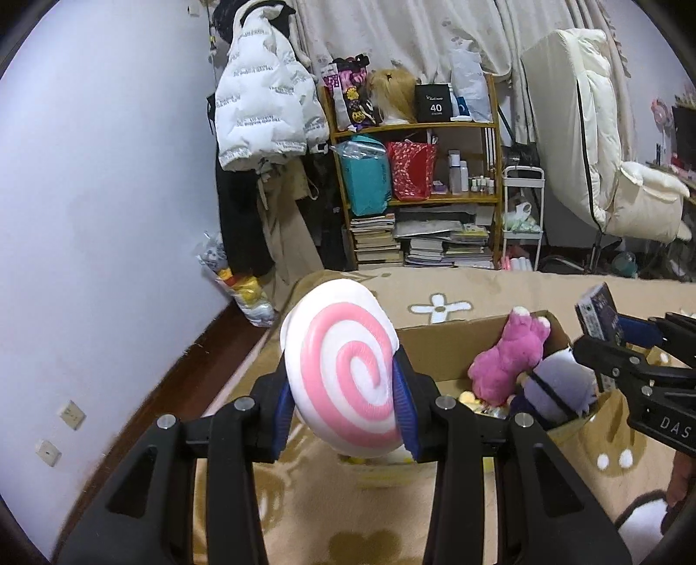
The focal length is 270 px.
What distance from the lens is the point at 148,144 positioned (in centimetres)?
74.8

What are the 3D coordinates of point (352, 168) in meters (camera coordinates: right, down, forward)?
(0.029, -0.451, 0.984)

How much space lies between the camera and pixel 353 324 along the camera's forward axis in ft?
0.345

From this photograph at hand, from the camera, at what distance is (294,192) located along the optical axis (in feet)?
3.518

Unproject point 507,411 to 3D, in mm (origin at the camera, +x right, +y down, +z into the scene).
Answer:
(177, 140, 229)

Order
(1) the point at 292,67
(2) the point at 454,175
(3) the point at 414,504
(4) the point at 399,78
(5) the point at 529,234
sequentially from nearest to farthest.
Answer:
(3) the point at 414,504 → (1) the point at 292,67 → (4) the point at 399,78 → (5) the point at 529,234 → (2) the point at 454,175

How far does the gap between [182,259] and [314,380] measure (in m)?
1.141

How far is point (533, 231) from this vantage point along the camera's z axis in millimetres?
928

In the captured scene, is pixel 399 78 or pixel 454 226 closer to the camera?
pixel 399 78

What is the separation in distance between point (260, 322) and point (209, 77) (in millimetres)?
1317

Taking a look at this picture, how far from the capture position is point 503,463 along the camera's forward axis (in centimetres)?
5.5

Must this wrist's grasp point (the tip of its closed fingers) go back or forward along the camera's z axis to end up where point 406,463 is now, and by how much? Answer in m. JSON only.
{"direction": "forward", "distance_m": 0.030}

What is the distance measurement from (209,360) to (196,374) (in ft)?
0.336

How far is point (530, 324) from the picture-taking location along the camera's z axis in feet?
0.783

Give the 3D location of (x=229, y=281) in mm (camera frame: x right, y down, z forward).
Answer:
(-492, -10, 1073)

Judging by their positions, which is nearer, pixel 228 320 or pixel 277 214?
pixel 277 214

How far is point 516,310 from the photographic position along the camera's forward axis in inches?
9.64

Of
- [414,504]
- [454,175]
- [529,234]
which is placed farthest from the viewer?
[454,175]

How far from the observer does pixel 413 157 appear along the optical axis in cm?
97.1

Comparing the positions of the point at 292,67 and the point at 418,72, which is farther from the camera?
the point at 418,72

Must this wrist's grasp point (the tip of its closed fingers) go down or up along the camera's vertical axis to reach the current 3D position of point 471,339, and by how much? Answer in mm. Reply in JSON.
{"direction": "down", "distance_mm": 29}

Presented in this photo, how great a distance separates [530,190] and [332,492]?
1.449 m

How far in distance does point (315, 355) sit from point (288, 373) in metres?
0.012

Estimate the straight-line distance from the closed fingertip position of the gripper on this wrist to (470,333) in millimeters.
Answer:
203

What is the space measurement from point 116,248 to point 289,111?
0.769 m

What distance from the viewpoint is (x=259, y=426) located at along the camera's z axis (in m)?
0.069

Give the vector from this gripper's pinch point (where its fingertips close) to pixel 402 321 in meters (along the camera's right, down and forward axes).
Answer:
(0.100, 0.030, 0.320)
